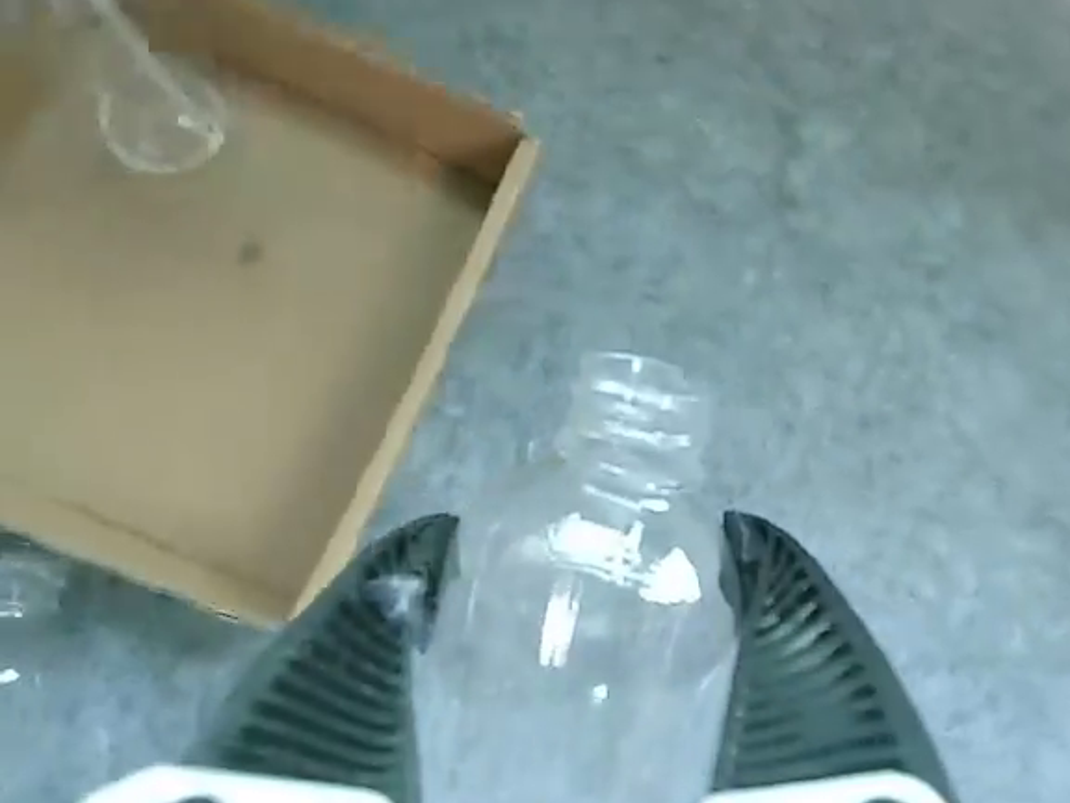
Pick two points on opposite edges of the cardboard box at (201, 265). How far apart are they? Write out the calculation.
Real size ≈ 15.5 cm
Edges: (72, 552), (309, 27)
Size in the image = sqrt((309 - 72)^2 + (552 - 27)^2) = 576 px
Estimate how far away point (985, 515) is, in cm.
29.7
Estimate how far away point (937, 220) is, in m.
0.317
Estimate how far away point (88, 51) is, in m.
0.267
